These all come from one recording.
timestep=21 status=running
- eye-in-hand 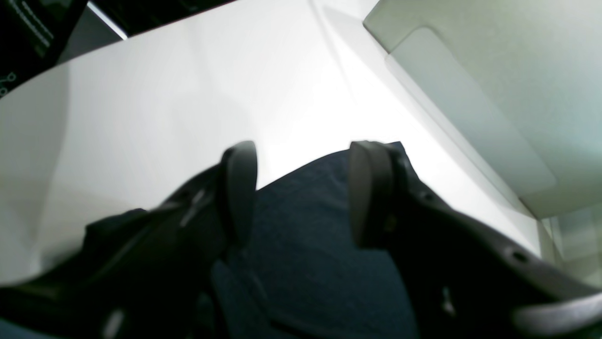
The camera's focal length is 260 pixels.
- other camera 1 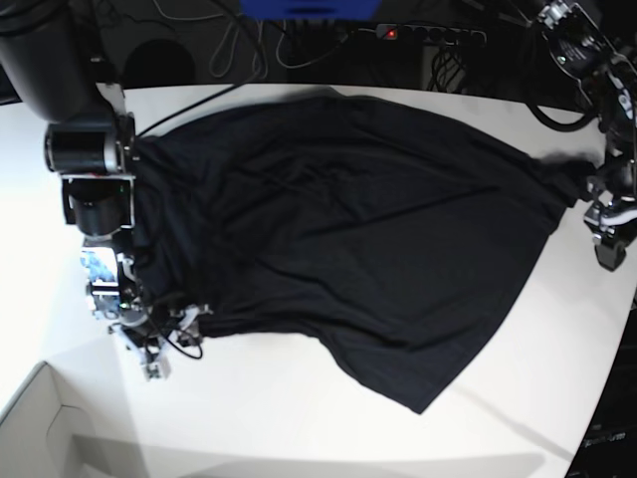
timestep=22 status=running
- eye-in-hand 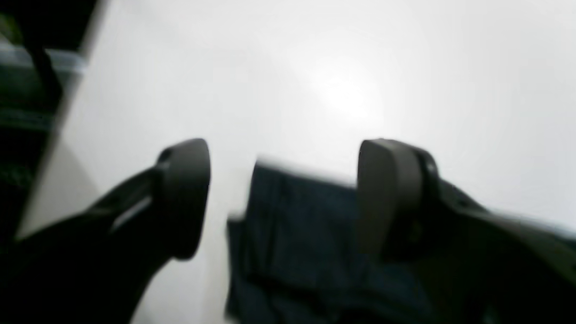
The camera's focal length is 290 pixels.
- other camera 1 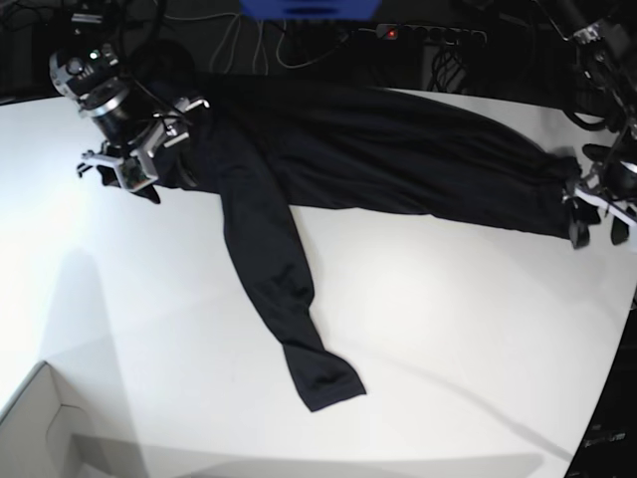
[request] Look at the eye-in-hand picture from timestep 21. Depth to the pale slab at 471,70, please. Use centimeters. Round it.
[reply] 61 cm
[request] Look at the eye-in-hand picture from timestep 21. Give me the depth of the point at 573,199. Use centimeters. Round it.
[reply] 68 cm
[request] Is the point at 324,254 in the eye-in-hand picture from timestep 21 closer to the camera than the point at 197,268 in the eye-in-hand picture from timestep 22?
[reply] no
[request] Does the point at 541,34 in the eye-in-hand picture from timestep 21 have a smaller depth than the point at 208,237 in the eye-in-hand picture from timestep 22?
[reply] no
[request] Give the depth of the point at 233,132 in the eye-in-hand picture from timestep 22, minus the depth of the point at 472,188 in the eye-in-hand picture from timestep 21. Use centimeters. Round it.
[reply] -33 cm
